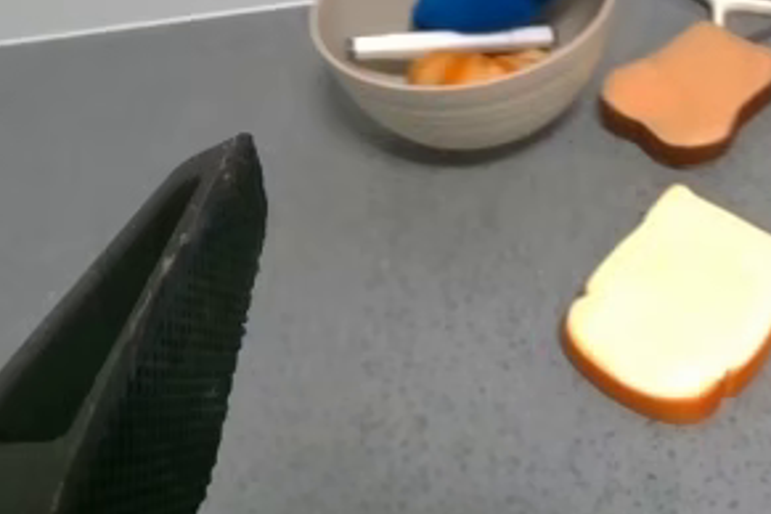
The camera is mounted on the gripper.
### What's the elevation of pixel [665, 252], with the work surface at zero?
2.1 centimetres

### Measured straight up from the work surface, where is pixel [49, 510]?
34.9 centimetres

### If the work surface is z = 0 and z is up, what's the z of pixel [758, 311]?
2.0 centimetres

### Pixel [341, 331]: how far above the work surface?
0.0 centimetres

